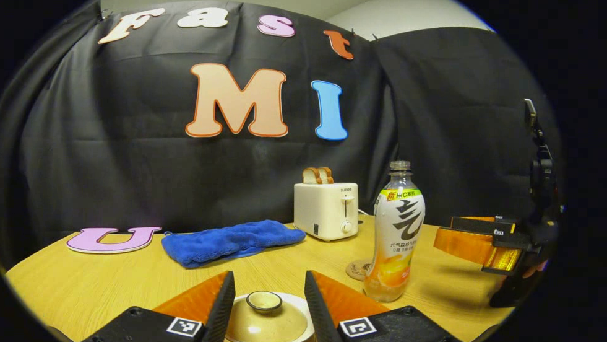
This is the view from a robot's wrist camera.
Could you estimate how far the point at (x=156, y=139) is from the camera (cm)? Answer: 54.6
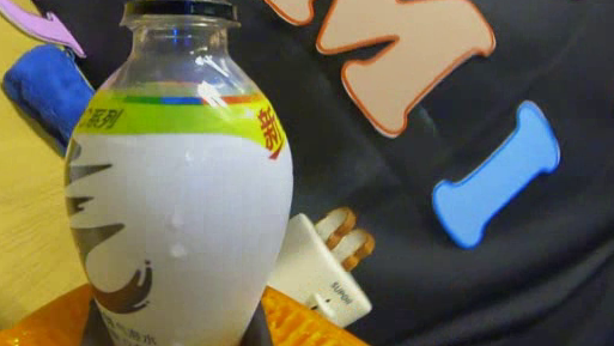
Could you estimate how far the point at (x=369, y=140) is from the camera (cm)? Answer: 68.0
